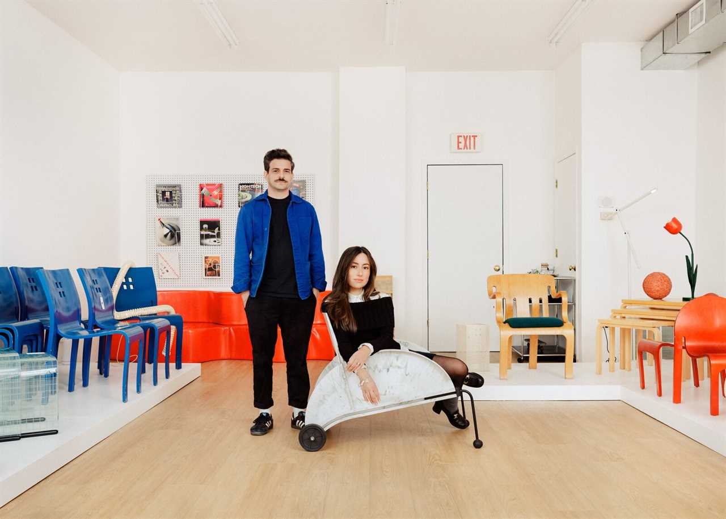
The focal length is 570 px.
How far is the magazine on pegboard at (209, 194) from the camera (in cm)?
655.9
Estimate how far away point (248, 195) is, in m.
6.551
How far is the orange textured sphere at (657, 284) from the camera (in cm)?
447.3
